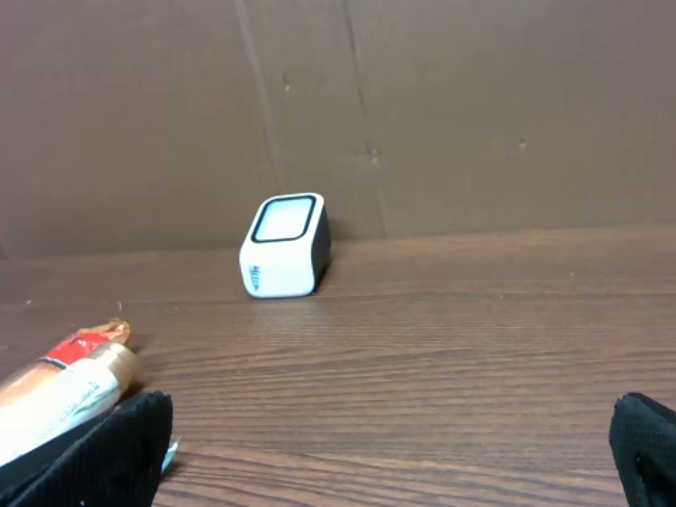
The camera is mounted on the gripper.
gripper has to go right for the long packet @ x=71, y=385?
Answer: no
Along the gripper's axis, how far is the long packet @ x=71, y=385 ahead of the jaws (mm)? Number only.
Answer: 216
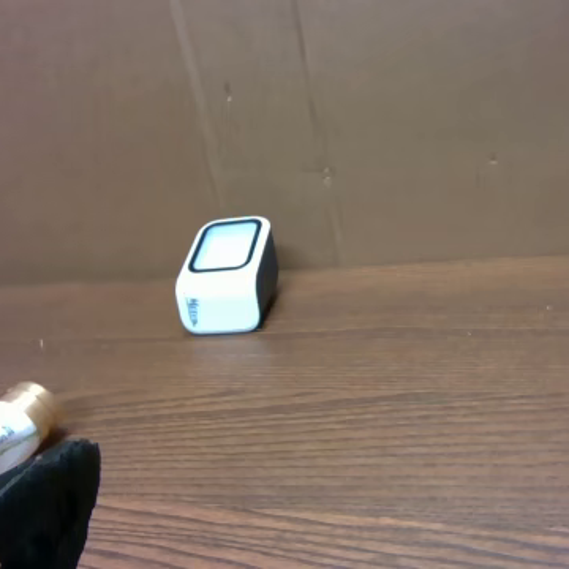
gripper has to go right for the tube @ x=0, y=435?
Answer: no
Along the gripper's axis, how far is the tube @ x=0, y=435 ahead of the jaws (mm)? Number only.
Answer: 218
